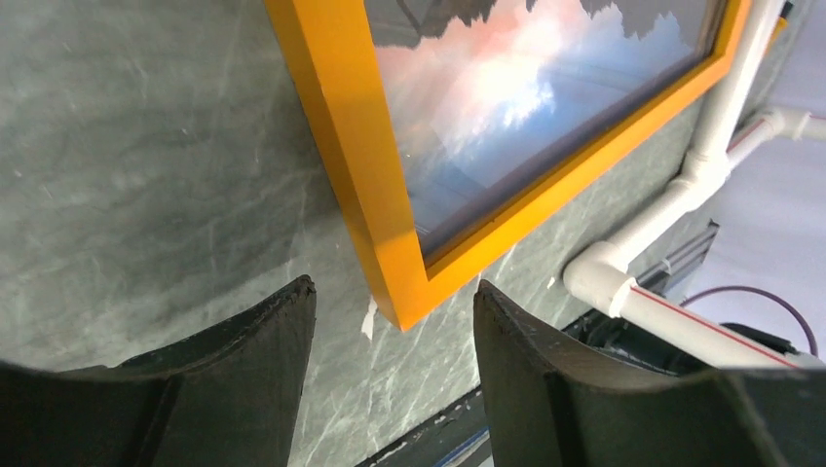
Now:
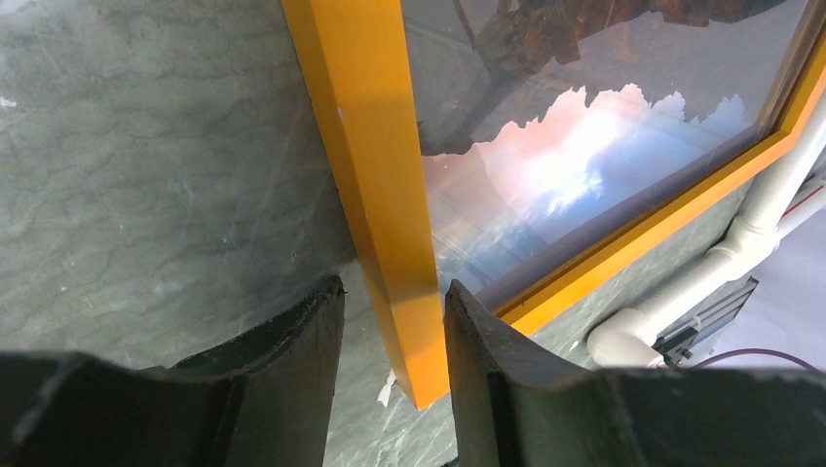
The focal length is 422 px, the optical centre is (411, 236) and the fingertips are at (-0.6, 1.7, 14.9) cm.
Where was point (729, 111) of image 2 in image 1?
[665, 30]
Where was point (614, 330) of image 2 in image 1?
[587, 261]
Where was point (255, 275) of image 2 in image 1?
[220, 174]
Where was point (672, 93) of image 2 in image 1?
[609, 4]
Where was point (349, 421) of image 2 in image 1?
[335, 355]
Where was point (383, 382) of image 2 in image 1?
[365, 311]
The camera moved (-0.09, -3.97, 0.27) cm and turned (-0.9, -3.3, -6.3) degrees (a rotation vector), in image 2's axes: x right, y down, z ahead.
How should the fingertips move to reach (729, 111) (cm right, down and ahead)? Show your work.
Same point in image 1: (665, 30)
Lens distortion: small
Corrected for the turn = (665, 30) rotated by (0.9, 3.3, 6.3) degrees = (724, 45)
Shift in y = 45 - 111 = -66 px
Pixels from centre = 45 - 236 = -191 px
Depth = (focal length * move down - pixels from centre * move ahead) / shift = (422 * (-3.97) - (-191) * 0.27) / (-66) = (-1675.34 - (-51.57)) / (-66) = -1623.77 / (-66) = 24.6 cm
Right of the camera ≈ 18.8 cm
Down from the camera ≈ -7.4 cm
From the fingertips = (right, down, depth) - fingertips = (18.8, -7.4, 24.6) - (-0.6, 1.7, 14.9) = (19.4, -9.1, 9.7) cm
Between the fingers? no
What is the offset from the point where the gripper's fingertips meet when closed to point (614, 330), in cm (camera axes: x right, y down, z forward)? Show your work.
Same point in image 1: (587, 261)
Lens distortion: small
Corrected for the turn = (587, 261) rotated by (0.9, 3.3, 6.3) degrees = (612, 276)
Shift in y = 276 - 330 = -54 px
Pixels from centre = 276 - 236 = 40 px
Depth = (focal length * move down - pixels from centre * move ahead) / shift = (422 * (-3.97) - 40 * 0.27) / (-54) = (-1675.34 - 10.8) / (-54) = -1686.14 / (-54) = 31.2 cm
Right of the camera = (x - centre x) * depth / focal length = (614 - 411) * 31.2 / 422 = 15.0 cm
Down from the camera = (y - centre y) * depth / focal length = (330 - 236) * 31.2 / 422 = 6.9 cm
From the fingertips = (right, down, depth) - fingertips = (15.0, 6.9, 31.2) - (-0.6, 1.7, 14.9) = (15.6, 5.2, 16.3) cm
Between the fingers? no
